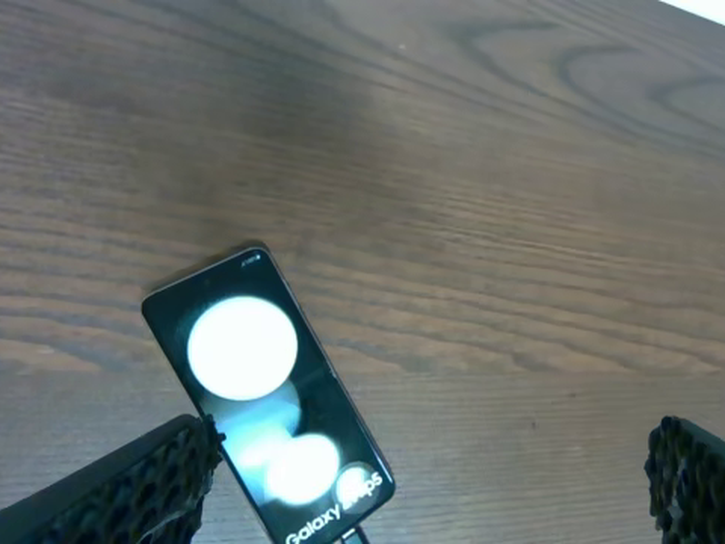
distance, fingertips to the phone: 0.20m.
